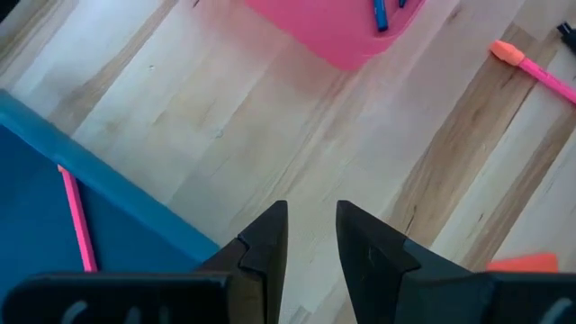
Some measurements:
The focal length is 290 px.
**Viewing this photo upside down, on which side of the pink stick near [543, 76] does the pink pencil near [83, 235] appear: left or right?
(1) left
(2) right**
2

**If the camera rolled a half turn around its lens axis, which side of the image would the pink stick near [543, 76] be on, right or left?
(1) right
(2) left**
2

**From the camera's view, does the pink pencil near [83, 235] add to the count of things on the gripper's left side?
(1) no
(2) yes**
2

